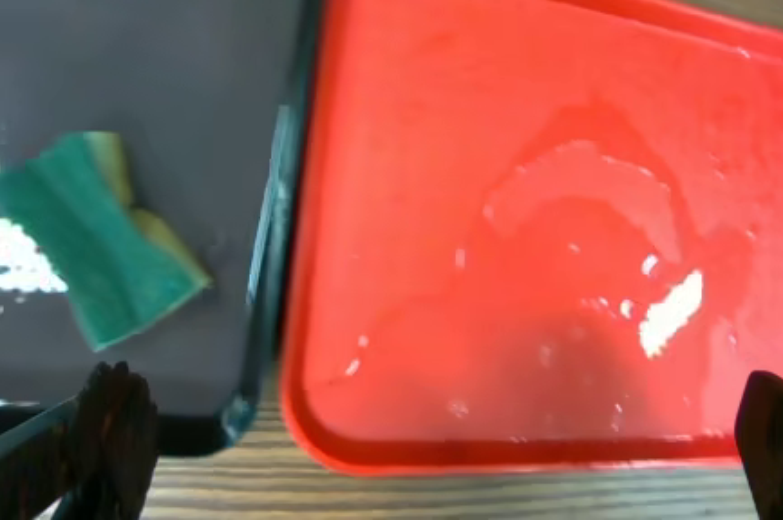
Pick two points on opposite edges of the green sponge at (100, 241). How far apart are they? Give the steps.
Actual size: about 8.9 cm
Endpoints: (42, 152), (155, 324)
Size in pixels = sqrt((155 - 42)^2 + (324 - 152)^2) = 206 px
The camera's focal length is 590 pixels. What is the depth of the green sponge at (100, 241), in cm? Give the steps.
Distance = focal length * actual size / size in pixels = 590 * 8.9 / 206 = 25.5 cm
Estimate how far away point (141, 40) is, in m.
0.294
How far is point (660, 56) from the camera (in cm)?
40.0
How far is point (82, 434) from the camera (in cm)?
7.7
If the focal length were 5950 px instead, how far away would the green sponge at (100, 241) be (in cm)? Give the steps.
Distance = focal length * actual size / size in pixels = 5950 * 8.9 / 206 = 257.1 cm
